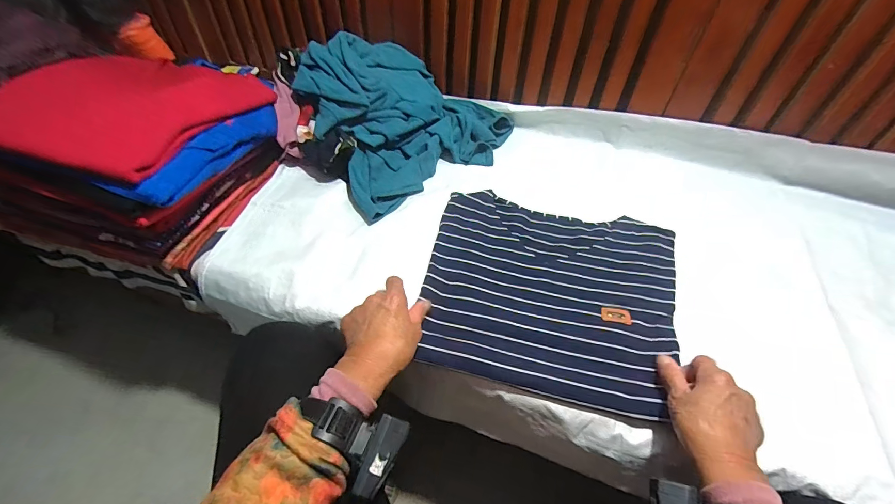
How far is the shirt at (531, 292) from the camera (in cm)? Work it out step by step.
Opposite edges: (420, 290), (677, 341)
Real span ~ 35.3 cm
Span in pixels = sqrt((677 - 420)**2 + (341 - 290)**2) = 262 px
Focal length ~ 380 px
Distance = focal length * real span / span in pixels = 380 * 35.3 / 262 = 51.2 cm
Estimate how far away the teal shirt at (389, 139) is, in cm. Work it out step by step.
Opposite edges: (311, 41), (395, 210)
Real span ~ 31.9 cm
Span in pixels = sqrt((395 - 311)**2 + (210 - 41)**2) = 189 px
Distance = focal length * real span / span in pixels = 380 * 31.9 / 189 = 64.1 cm
